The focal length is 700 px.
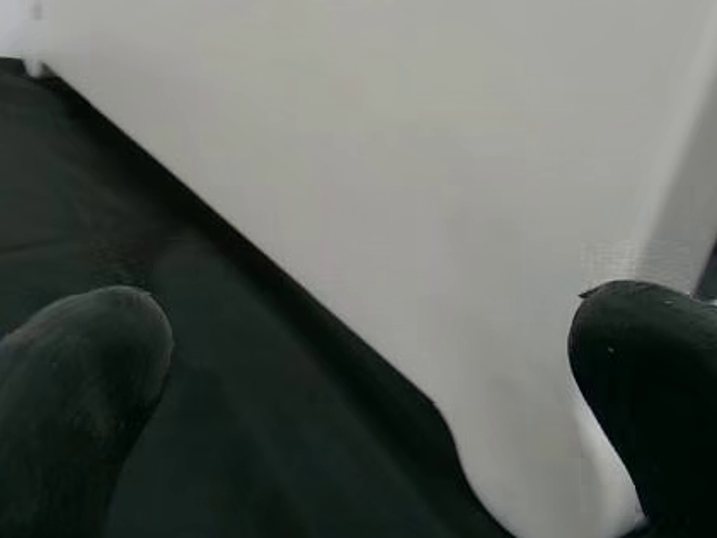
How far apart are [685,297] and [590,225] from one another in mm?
67

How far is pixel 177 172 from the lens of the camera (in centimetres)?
34.5

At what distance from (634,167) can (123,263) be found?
217mm

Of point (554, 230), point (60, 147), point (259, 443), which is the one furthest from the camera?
point (60, 147)

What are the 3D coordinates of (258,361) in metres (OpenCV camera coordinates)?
(-0.036, 0.033, 0.244)

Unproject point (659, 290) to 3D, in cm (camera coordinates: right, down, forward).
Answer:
(3.9, 0.3, 9.3)

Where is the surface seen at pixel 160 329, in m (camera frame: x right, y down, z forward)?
(-0.027, 0.008, 0.094)

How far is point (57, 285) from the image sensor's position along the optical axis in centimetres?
27.0

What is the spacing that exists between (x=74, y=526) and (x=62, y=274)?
0.226 metres

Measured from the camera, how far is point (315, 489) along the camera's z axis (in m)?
0.198

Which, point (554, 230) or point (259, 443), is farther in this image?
point (259, 443)

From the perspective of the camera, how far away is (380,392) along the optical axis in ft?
0.781

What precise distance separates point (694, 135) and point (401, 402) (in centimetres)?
13.0

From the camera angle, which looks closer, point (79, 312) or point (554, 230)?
point (79, 312)

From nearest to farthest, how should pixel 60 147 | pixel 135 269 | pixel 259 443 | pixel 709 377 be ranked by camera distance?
pixel 709 377, pixel 259 443, pixel 135 269, pixel 60 147

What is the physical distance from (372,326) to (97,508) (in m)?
0.163

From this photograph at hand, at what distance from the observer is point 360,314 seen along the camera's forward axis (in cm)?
24.1

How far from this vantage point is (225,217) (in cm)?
31.4

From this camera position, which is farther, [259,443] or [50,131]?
[50,131]

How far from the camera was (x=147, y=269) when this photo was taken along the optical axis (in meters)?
0.289

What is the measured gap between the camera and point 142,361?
3.42 inches

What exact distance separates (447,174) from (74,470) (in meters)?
0.135

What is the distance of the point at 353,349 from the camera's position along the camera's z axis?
255 mm
